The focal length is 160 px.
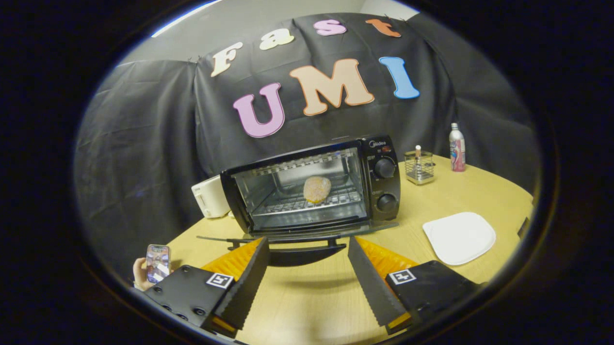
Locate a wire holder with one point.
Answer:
(418, 167)

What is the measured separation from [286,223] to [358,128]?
0.59 metres

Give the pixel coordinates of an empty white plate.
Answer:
[460, 237]

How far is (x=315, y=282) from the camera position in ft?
0.59

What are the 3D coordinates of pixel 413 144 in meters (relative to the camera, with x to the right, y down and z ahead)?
(0.538, -0.172, 0.666)

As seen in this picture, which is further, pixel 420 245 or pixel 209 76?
pixel 209 76

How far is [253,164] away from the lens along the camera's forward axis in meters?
0.28

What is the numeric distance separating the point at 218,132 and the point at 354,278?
0.99 meters

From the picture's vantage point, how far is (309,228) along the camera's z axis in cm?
30.7

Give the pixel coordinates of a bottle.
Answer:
(457, 148)

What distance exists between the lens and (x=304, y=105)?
27.56 inches

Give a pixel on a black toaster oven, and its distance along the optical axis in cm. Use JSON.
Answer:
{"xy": [379, 186], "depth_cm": 25.5}

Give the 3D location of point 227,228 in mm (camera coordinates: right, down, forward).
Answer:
(-255, 201, 431)

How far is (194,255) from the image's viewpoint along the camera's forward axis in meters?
0.29

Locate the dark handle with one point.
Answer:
(306, 255)

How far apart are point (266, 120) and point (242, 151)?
23.6 centimetres

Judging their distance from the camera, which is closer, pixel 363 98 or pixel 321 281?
pixel 321 281

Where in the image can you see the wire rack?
(311, 204)

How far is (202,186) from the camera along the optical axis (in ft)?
1.66

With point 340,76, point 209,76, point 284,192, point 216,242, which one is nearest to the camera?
point 216,242

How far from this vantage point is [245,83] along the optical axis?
28.37 inches

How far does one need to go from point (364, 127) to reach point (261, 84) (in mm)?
596

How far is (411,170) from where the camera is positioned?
17.54 inches
